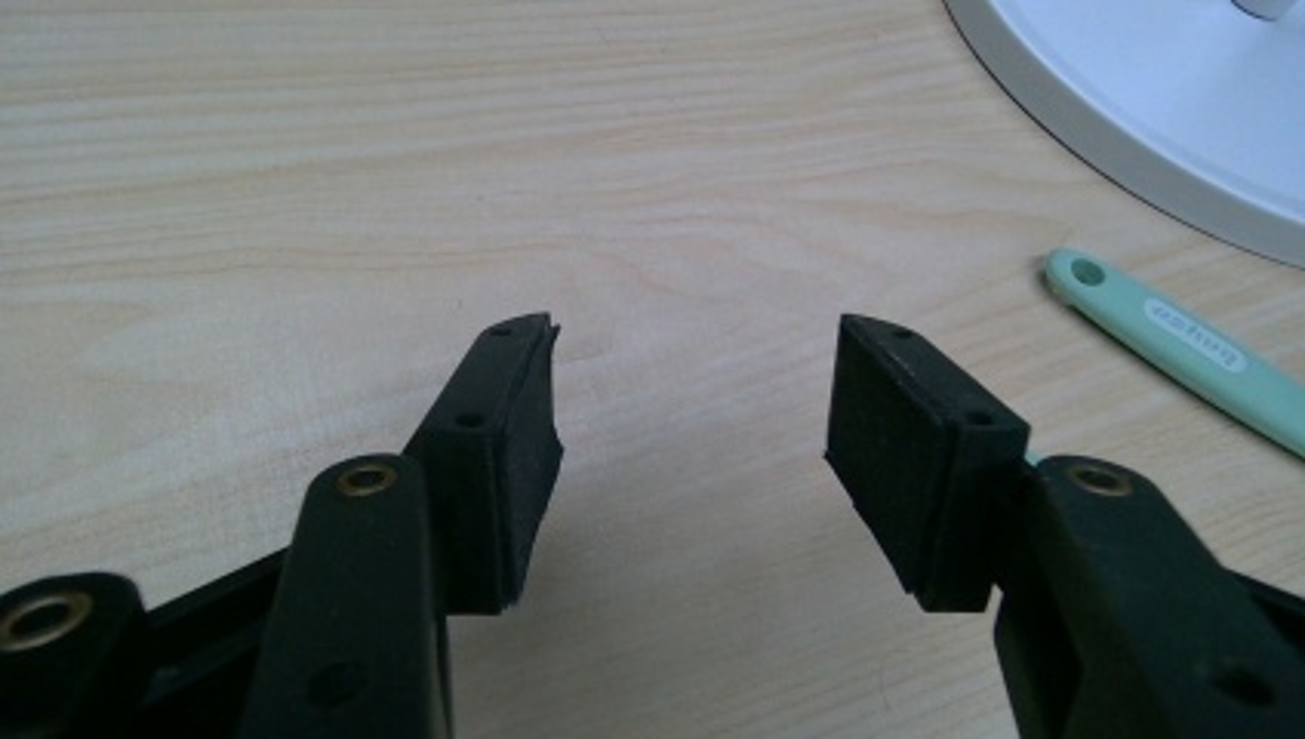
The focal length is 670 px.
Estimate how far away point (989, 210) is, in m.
0.172
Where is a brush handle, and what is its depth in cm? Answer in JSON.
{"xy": [1220, 371], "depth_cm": 14.8}
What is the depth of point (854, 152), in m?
0.174
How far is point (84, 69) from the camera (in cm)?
14.9
